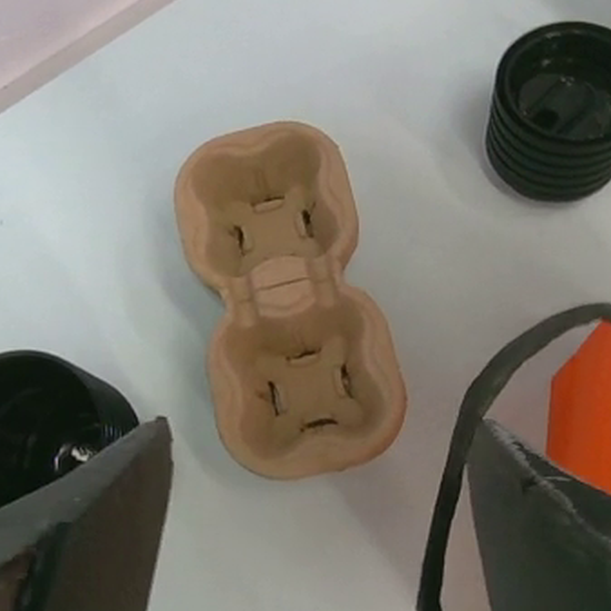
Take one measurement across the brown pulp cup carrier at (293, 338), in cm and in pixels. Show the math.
Physical size ≈ 21.2 cm
Edges: (241, 131), (326, 470)
Size in pixels = √((326 − 241)² + (470 − 131)²) = 349 px
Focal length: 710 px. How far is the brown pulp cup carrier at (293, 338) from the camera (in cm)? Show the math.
Distance from the camera = focal length × physical size ÷ size in pixels = 710 × 21.2 ÷ 349 = 43.1 cm
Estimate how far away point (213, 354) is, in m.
0.399
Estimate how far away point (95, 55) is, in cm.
54.3
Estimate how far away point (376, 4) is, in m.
0.529
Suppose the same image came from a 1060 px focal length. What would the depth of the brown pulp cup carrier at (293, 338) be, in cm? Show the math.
Distance from the camera = focal length × physical size ÷ size in pixels = 1060 × 21.2 ÷ 349 = 64.4 cm
